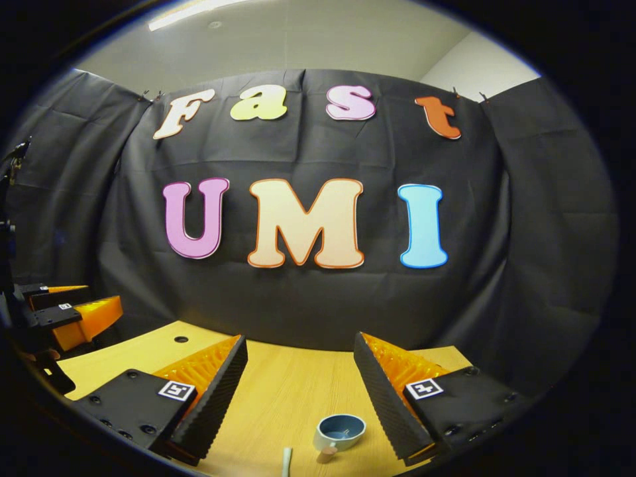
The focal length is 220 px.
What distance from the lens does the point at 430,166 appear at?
0.662 meters

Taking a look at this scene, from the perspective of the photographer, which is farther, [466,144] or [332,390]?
[466,144]

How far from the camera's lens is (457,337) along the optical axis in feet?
1.980

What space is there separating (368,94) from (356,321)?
102.4 centimetres

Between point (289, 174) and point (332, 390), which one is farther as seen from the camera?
point (289, 174)

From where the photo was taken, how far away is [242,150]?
2.129 feet

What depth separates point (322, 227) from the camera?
665 mm

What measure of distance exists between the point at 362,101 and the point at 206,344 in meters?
1.217

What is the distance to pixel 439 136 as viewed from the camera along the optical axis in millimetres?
670

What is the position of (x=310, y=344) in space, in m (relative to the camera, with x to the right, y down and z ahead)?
(-0.021, 0.420, 0.656)

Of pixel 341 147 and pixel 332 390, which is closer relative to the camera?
pixel 332 390

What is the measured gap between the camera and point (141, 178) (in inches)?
21.46

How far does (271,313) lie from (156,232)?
52.0 cm

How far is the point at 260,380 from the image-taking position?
435 millimetres

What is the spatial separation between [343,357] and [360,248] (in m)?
0.413

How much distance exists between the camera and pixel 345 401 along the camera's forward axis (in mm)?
364

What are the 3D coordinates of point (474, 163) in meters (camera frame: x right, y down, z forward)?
(0.652, -0.352, 0.653)
